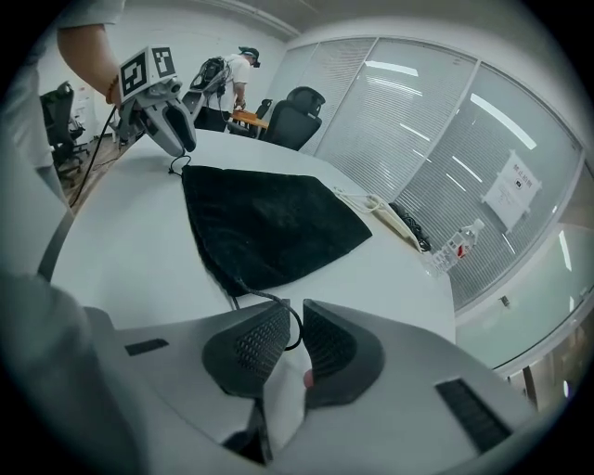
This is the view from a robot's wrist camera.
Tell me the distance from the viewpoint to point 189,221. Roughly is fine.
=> 6 in
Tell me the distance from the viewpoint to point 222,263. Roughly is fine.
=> 5 in
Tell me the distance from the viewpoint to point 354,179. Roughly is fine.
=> 51 in
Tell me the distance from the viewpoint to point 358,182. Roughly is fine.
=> 50 in
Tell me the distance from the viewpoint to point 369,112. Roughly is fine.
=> 40 in
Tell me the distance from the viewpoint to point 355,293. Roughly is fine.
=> 7 in
